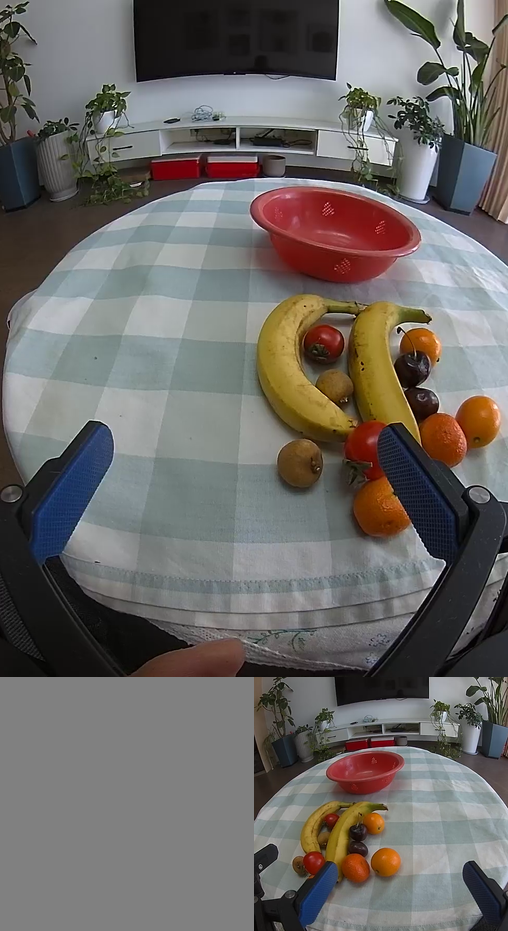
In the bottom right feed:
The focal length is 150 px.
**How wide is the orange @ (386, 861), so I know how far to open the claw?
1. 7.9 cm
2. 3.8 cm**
2. 3.8 cm

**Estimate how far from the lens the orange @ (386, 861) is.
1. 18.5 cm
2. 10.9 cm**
1. 18.5 cm

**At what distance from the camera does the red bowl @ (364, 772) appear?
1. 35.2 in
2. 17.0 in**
2. 17.0 in

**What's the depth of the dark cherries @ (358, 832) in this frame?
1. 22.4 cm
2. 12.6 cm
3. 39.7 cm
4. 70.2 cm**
1. 22.4 cm

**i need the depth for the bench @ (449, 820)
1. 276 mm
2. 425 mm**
1. 276 mm

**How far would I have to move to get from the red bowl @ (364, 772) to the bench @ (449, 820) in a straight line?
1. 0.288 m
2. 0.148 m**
1. 0.288 m

